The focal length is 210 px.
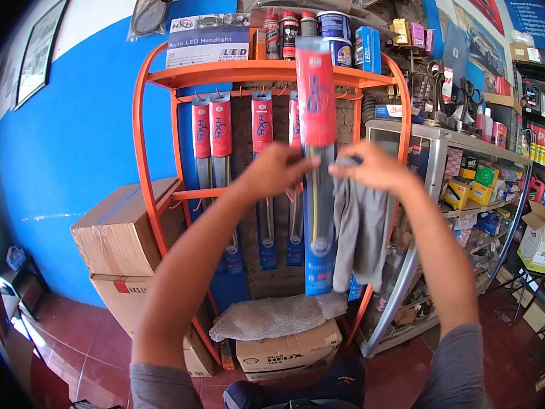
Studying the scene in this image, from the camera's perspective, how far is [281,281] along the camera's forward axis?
102.9 centimetres

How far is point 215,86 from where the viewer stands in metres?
0.605

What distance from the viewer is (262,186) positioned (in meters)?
0.299

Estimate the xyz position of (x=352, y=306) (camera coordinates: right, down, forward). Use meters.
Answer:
(0.414, 0.543, 0.950)

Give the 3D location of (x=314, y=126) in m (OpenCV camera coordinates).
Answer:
(0.070, -0.134, 0.337)

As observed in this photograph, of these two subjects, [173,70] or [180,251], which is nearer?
[180,251]

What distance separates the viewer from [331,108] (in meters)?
0.326

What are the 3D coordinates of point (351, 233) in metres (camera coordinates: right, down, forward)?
(0.153, 0.058, 0.385)

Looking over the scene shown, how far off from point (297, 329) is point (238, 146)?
702 millimetres

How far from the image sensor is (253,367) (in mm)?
658

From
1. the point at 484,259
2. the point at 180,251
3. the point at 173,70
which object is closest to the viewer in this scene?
the point at 180,251

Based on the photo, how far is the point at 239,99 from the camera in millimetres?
669

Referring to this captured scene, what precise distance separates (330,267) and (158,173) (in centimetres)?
68.5

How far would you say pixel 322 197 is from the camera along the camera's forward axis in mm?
386

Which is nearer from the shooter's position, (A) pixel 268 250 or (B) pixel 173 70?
(B) pixel 173 70

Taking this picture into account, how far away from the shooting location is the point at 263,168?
12.12 inches

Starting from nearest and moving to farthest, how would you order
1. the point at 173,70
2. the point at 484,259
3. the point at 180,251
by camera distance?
the point at 180,251 → the point at 173,70 → the point at 484,259

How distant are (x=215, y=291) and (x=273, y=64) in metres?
0.967

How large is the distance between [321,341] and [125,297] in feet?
2.250

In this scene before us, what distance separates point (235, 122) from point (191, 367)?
107.0 centimetres

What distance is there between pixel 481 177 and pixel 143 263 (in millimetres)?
1263

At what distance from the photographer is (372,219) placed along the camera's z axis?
0.364 m
